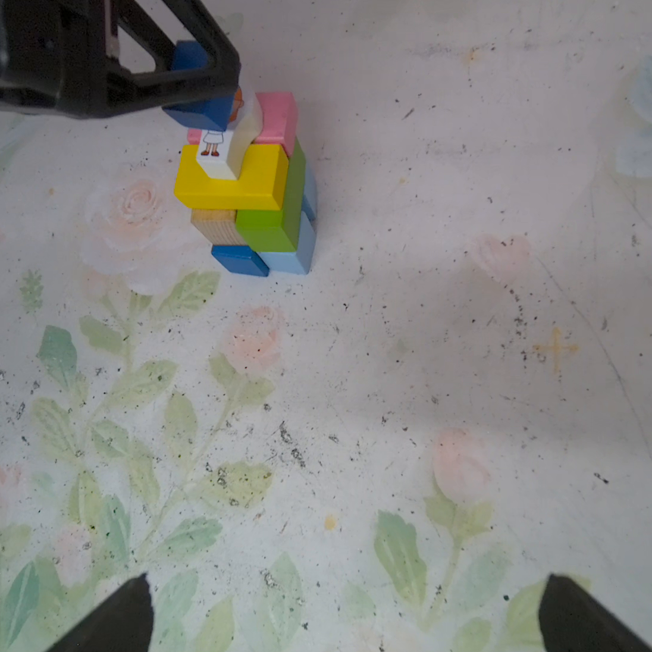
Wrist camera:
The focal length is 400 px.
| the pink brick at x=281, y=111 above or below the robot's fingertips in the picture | above |
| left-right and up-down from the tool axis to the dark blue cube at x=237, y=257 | 70mm to the left / 31mm up |
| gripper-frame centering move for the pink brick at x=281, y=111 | 34mm to the left / 108mm up |
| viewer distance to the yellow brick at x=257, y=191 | 217mm |
